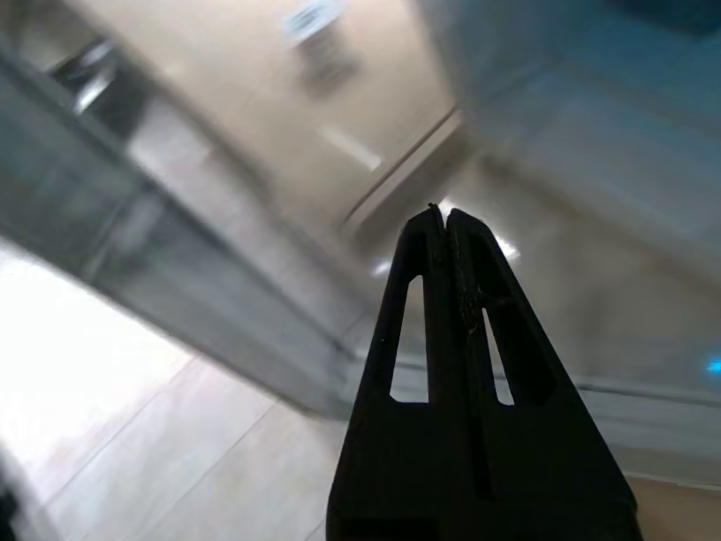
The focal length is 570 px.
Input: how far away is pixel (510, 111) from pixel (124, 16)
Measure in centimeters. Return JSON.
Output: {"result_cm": 81.1}
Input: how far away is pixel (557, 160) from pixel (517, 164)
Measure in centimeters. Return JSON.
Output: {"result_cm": 4.6}
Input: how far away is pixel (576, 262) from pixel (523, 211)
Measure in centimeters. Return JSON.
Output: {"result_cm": 6.3}
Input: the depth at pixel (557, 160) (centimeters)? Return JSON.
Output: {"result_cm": 39.5}
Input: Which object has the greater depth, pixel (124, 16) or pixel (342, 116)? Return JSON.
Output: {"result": "pixel (124, 16)"}
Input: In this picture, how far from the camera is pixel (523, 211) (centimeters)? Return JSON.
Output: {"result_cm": 44.5}
